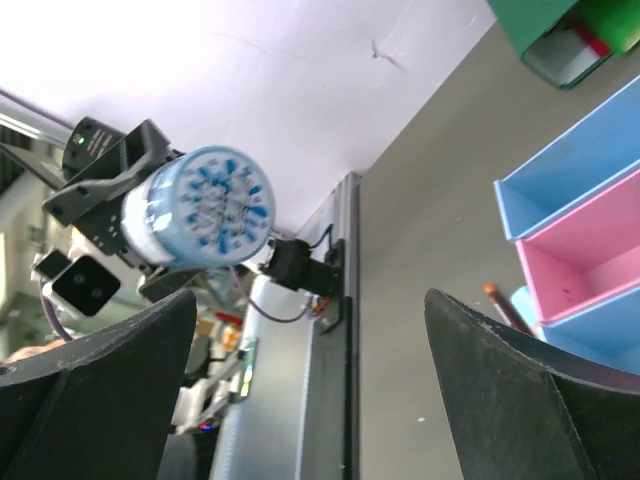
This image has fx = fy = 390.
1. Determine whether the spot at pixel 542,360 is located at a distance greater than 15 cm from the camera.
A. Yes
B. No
B
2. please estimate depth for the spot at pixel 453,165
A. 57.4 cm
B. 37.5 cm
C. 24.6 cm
A
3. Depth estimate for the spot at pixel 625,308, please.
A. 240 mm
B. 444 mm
A
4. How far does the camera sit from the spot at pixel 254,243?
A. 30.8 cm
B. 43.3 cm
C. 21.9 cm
C
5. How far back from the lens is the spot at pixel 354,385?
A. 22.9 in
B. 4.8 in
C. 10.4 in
A
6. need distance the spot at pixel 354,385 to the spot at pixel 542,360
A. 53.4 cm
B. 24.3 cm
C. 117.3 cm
A
